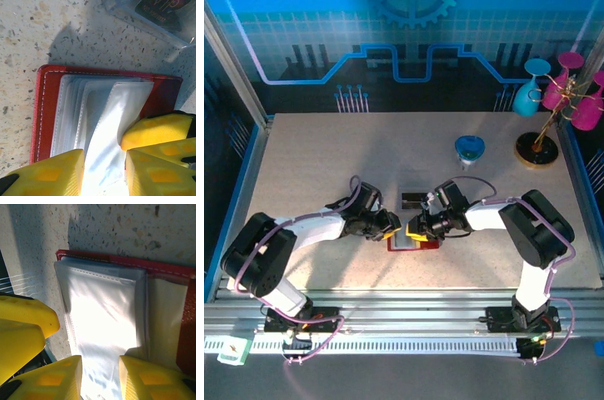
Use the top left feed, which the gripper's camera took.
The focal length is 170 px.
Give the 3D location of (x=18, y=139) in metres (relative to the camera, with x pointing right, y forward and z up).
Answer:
(-0.045, 0.093, -0.023)

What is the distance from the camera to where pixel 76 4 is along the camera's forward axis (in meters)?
0.086

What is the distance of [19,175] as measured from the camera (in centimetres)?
6.4

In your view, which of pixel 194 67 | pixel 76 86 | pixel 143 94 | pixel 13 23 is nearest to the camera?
pixel 13 23

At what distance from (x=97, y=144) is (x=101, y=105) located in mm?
30

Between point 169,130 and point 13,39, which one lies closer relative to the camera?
point 13,39

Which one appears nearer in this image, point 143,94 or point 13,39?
point 13,39

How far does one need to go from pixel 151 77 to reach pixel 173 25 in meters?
0.044

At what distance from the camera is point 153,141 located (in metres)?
0.140

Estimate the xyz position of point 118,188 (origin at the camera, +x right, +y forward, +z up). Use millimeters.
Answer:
(23, 188, -105)

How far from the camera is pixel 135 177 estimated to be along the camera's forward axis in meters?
0.067

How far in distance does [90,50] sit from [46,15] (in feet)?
0.103

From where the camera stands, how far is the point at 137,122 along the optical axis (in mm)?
152

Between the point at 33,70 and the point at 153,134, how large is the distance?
0.351 feet

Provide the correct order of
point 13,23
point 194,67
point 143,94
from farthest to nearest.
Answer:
point 194,67 > point 143,94 > point 13,23

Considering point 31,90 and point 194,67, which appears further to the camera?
point 194,67

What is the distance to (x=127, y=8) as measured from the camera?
0.328 feet

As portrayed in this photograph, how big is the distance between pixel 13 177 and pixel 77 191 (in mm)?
30

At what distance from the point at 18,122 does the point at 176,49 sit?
5.97 inches

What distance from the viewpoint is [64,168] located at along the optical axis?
69mm

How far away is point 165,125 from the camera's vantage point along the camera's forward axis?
139 millimetres

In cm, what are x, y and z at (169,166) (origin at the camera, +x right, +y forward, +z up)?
(3.0, 6.9, -2.9)

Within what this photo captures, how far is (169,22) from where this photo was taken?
4.64 inches
